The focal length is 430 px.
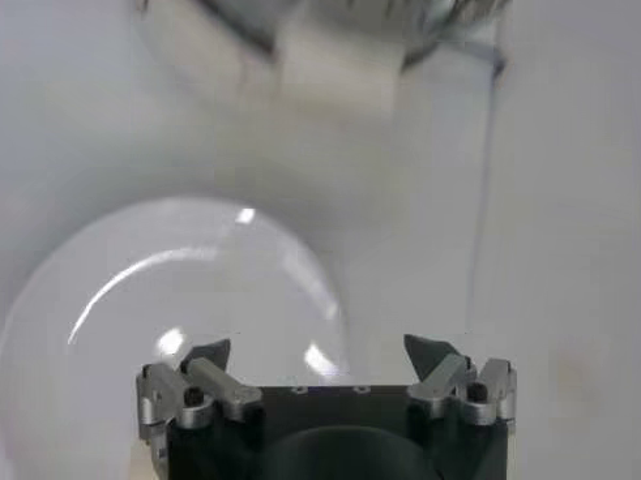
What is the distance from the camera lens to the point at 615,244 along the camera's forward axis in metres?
0.625

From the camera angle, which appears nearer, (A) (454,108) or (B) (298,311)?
(B) (298,311)

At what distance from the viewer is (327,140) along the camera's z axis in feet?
1.509

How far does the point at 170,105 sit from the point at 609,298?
604 millimetres

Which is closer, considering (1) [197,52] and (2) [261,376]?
(1) [197,52]

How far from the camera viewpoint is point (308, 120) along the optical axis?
0.451 meters

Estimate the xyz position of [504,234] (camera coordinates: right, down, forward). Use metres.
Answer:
(0.227, -0.007, 0.544)

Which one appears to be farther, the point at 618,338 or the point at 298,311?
the point at 618,338

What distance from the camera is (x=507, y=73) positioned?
1.825 ft

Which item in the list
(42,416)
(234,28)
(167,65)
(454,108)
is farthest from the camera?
(454,108)

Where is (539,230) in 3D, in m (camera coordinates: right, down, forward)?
(0.279, -0.012, 0.563)

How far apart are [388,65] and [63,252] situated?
290mm

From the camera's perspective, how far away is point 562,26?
58.4 centimetres

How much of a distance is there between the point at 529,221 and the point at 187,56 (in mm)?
441

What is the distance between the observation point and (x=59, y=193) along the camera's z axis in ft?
1.168

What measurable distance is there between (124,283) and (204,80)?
201 millimetres

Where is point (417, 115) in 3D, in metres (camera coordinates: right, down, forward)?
(0.111, -0.144, 0.506)

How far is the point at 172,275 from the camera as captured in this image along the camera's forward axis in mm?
389

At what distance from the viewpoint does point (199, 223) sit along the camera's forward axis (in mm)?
393

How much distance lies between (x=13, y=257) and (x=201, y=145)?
0.185m

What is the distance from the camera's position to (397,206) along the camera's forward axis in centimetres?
49.5

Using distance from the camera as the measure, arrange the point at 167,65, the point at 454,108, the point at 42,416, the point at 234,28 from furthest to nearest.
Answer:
1. the point at 454,108
2. the point at 167,65
3. the point at 42,416
4. the point at 234,28

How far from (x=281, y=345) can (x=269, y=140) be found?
0.672 feet
